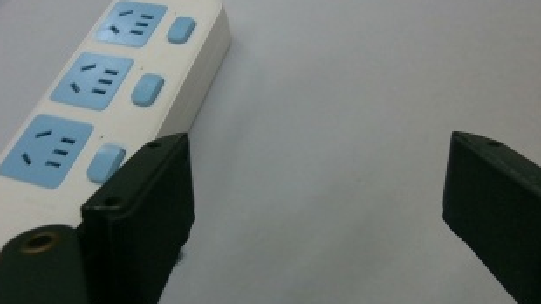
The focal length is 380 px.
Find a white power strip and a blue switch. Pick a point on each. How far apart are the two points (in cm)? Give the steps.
White power strip: at (124, 96), depth ≈ 18.9 cm
Blue switch: at (105, 163), depth ≈ 16.8 cm
Offset in the image plane ≈ 3.1 cm
Depth offset = 18.9 - 16.8 = 2.1 cm
Total distance = sqrt(offset in the image plane^2 + depth offset^2) = sqrt(3.1^2 + 2.1^2) = 3.7 cm
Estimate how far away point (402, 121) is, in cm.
20.5
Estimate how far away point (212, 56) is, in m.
0.219
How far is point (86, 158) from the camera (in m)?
0.173
